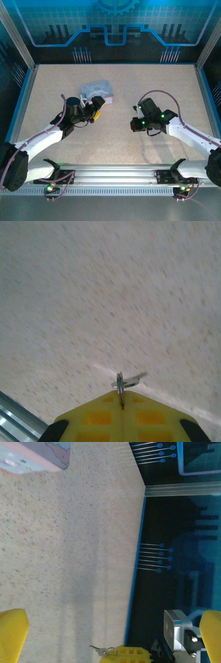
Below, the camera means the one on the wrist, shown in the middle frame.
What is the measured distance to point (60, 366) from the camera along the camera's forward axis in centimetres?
25.6

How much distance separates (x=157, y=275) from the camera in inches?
7.34

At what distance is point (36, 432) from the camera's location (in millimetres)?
286

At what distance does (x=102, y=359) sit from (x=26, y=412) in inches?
6.93

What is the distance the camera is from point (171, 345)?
0.183m

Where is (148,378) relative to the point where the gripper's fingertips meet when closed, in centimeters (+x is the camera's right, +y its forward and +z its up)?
(3.5, 10.4, -1.7)

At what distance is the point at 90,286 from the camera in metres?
0.227

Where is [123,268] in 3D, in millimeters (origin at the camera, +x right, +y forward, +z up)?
(14, 204, 72)

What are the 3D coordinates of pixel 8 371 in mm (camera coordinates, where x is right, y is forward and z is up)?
(-173, 313, -67)

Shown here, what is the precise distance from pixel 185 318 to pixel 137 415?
0.436 ft

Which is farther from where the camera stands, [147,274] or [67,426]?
[147,274]

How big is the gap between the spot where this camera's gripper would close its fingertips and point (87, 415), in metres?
0.027

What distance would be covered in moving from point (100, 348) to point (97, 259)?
0.108m

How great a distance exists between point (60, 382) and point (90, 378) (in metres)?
0.053

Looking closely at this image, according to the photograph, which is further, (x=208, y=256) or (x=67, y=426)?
(x=208, y=256)

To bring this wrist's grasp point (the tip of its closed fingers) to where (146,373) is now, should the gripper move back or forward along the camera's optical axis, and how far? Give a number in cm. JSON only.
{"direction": "forward", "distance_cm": 10.5}

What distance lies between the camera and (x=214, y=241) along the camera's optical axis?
16.0 cm

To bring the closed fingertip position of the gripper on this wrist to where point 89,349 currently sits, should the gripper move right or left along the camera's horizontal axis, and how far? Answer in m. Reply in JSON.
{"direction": "left", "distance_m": 0.033}

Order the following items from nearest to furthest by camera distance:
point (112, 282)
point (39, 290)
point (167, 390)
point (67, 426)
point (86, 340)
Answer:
point (67, 426), point (167, 390), point (112, 282), point (86, 340), point (39, 290)

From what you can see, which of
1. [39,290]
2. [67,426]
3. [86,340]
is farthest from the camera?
[39,290]

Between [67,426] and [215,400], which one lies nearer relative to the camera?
[67,426]

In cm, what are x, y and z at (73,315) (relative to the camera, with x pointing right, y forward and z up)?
(-4.9, 24.1, 2.1)

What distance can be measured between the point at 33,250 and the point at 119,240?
0.463 ft

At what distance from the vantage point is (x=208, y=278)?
0.164 meters

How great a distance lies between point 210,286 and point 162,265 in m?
0.051

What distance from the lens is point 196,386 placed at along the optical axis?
173mm

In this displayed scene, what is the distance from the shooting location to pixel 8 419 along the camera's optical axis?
320 mm
